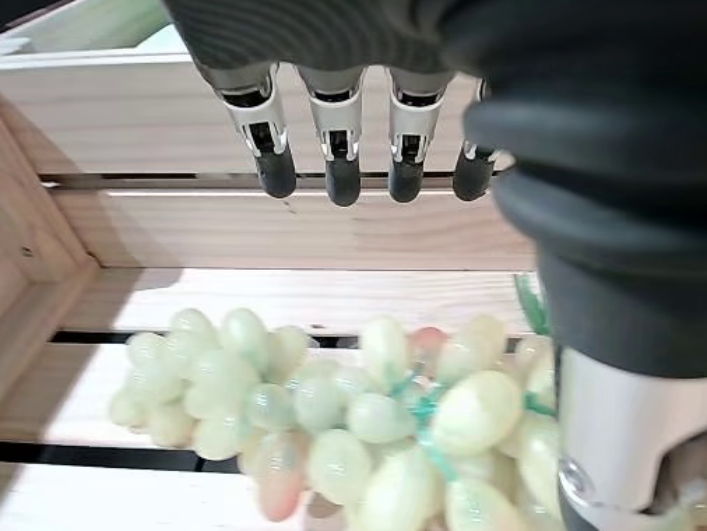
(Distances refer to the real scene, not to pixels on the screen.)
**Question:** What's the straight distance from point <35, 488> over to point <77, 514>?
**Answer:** 3.2 centimeters.

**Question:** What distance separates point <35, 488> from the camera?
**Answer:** 21.6 centimeters.

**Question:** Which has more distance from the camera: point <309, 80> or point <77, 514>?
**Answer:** Point <77, 514>.

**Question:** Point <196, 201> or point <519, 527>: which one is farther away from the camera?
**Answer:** Point <196, 201>.

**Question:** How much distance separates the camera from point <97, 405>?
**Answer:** 25.3 centimeters.

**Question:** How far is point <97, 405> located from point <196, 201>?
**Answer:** 14.8 centimeters.

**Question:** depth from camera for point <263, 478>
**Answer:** 17.6 centimeters.

